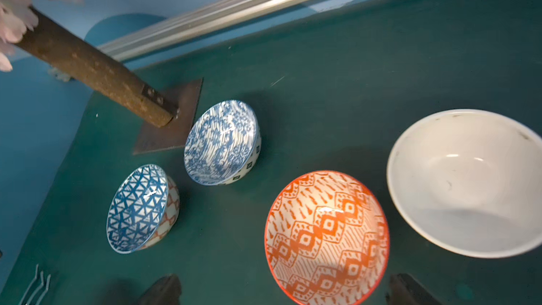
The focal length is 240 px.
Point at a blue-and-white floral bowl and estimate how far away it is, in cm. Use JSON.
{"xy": [145, 205], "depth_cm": 38.1}
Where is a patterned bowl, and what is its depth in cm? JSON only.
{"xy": [326, 230], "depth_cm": 27.3}
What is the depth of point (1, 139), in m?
0.535
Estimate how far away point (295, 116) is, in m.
0.372
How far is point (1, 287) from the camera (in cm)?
50.9
